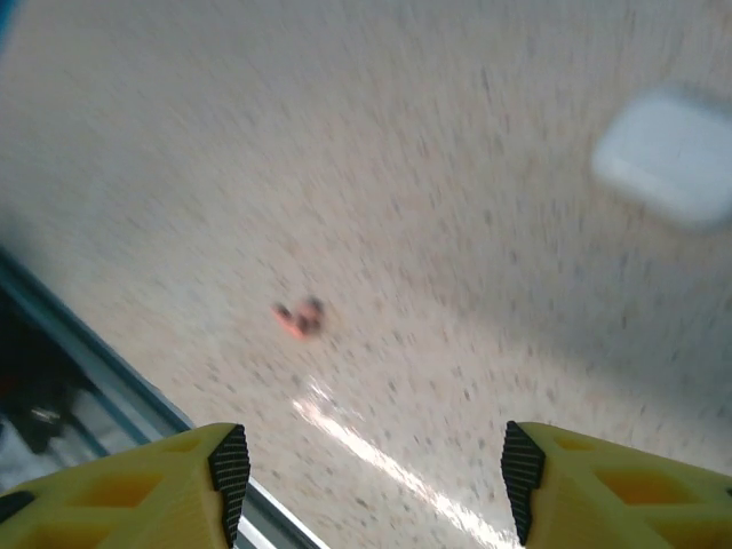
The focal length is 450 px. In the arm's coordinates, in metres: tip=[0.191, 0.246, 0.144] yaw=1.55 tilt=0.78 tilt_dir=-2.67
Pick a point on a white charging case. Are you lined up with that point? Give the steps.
White charging case: at (665, 154)
Spot straight below the gripper: (491, 405)
Offset right in the picture ≈ 0.078 m
Offset up in the picture ≈ 0.097 m
Picture right, in the arm's axes = (cos(yaw), sin(yaw)) = (cos(1.55), sin(1.55)) = (0.021, 1.000)
Picture up, in the arm's axes = (-sin(yaw), cos(yaw)) = (-1.000, 0.021)
Move = offset right * picture right + offset up * picture up = 0.078 * (0.021, 1.000) + 0.097 * (-1.000, 0.021) = (-0.095, 0.080) m
New position = tip + move = (0.191, 0.246) + (-0.095, 0.080) = (0.096, 0.326) m
Length of the move = sqrt((-0.095)^2 + 0.080^2) = 0.124 m
Lined up (within 0.02 m)? 0.124 >= 0.02, so no
